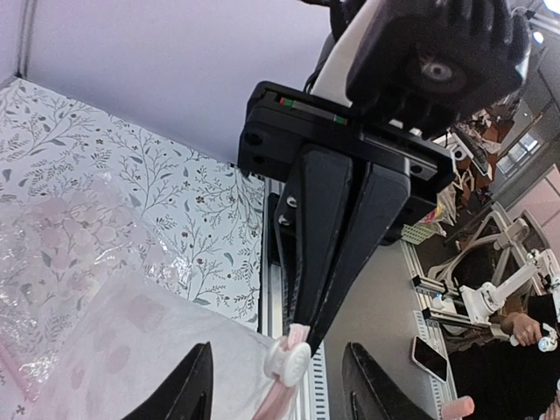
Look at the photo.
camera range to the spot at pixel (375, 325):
61.1cm
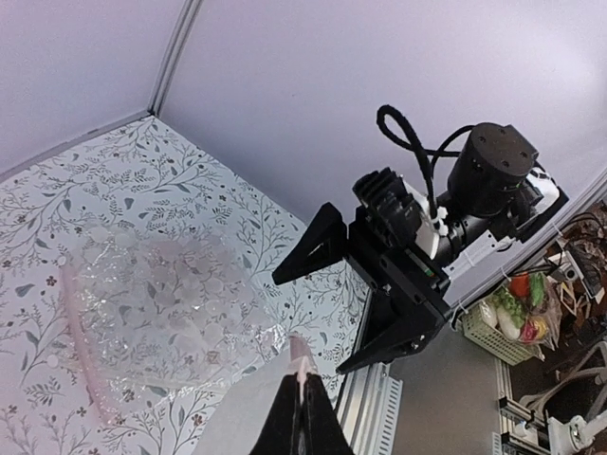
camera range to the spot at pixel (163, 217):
56.9cm
